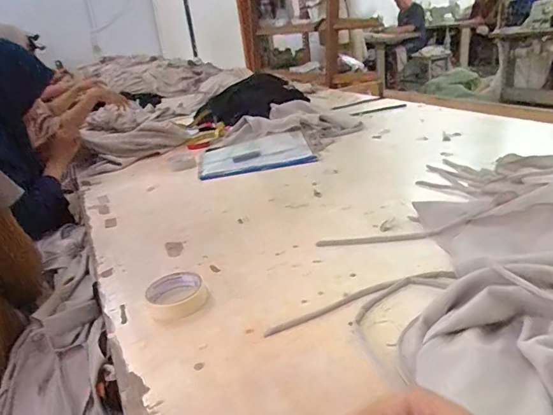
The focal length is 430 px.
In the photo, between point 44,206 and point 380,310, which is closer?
point 380,310

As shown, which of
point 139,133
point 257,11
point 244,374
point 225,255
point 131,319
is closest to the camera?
point 244,374

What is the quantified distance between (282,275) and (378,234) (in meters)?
0.192

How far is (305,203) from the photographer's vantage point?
90.5 centimetres

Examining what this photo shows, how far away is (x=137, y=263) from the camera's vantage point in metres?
0.753

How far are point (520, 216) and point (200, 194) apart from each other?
68.1cm

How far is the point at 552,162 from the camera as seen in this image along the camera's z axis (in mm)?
791

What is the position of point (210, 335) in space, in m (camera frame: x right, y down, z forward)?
(-0.084, 0.164, 0.550)

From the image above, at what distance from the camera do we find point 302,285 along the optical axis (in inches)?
24.86

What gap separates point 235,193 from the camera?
3.296ft

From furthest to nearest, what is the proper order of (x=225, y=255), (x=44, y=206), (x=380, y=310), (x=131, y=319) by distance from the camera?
(x=44, y=206) → (x=225, y=255) → (x=131, y=319) → (x=380, y=310)

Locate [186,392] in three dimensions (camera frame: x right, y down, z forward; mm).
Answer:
(-98, 203, 472)

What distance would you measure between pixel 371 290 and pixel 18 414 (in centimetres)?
53.9

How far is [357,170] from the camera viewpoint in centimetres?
105.0

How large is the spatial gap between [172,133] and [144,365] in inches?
40.11

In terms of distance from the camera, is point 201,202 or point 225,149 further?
point 225,149

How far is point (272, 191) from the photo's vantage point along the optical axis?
0.988m

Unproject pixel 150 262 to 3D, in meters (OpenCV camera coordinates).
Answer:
(-0.221, 0.096, 0.754)

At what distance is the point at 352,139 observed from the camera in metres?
1.305

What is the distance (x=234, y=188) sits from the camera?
1.045 metres

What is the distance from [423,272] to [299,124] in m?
0.800

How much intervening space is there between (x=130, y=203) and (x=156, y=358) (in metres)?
0.582

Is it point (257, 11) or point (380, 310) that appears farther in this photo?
point (257, 11)
